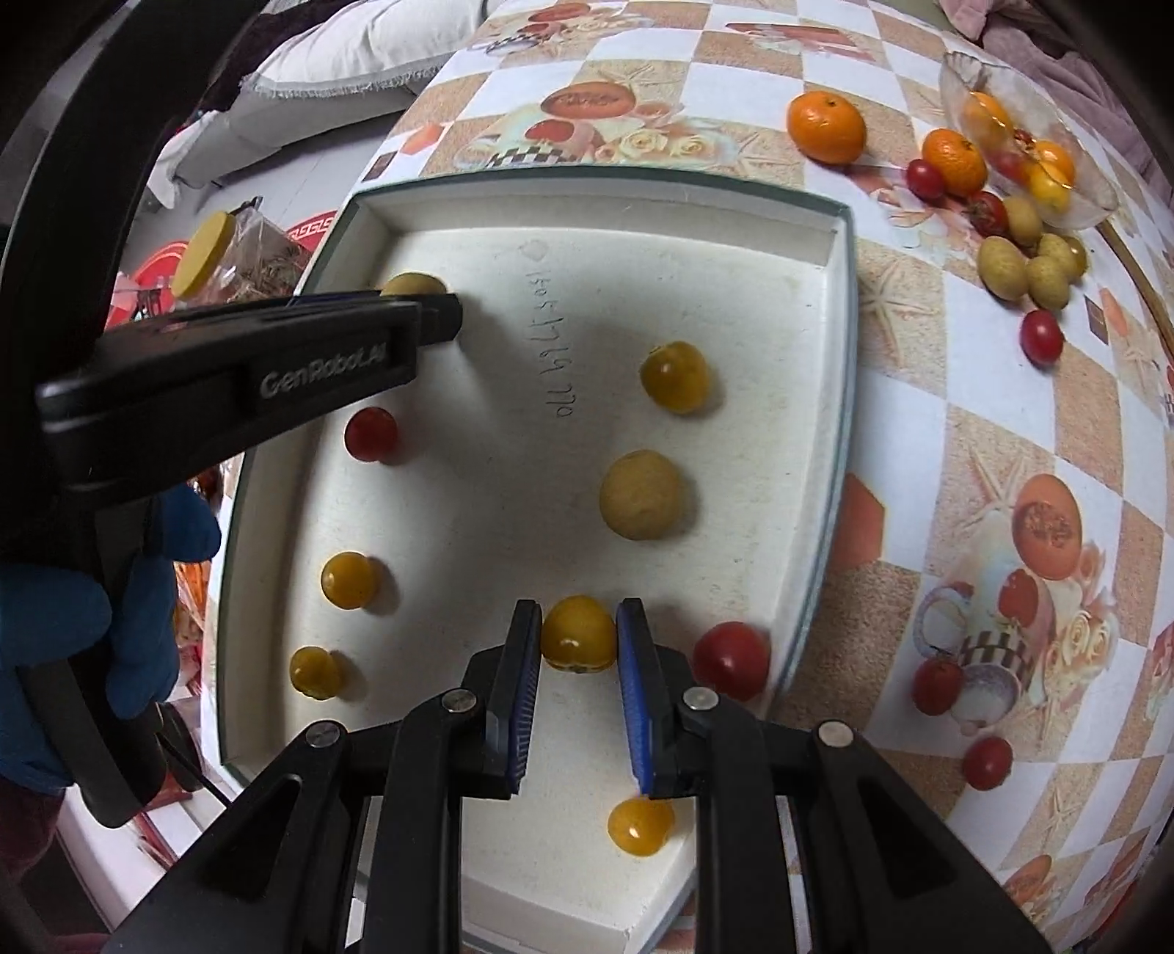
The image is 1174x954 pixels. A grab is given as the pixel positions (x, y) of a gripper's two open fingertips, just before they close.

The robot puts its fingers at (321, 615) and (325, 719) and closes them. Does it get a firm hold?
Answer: Yes

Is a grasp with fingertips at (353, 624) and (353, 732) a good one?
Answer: No

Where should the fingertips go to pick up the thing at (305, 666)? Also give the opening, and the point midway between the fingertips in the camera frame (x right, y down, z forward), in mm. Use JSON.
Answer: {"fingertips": [[298, 636], [354, 707]], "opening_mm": 41, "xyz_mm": [-107, 72, 160]}

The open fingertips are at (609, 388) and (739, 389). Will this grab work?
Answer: Yes

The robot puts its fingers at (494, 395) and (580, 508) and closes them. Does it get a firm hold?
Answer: No

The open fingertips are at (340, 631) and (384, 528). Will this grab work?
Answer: Yes

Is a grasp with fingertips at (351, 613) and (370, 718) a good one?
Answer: No

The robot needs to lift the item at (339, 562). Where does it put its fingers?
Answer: [[353, 525], [364, 636]]

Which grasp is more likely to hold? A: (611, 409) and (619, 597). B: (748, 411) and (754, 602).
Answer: A

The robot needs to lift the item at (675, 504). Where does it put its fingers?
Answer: [[580, 540], [708, 457]]

